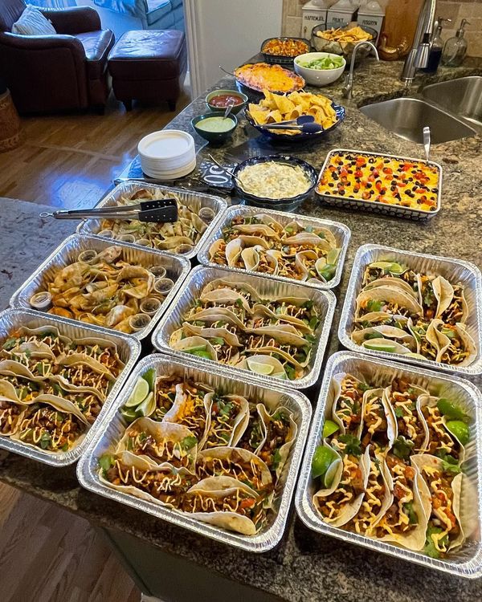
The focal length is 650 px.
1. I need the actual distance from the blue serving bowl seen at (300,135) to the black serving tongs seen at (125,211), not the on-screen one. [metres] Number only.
0.534
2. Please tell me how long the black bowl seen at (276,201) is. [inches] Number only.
7.5
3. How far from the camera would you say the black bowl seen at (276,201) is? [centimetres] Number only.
148.9
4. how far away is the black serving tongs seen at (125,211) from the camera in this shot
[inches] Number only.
56.7
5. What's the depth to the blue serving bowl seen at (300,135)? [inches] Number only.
66.4
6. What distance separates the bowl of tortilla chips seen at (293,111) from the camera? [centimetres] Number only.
173.4
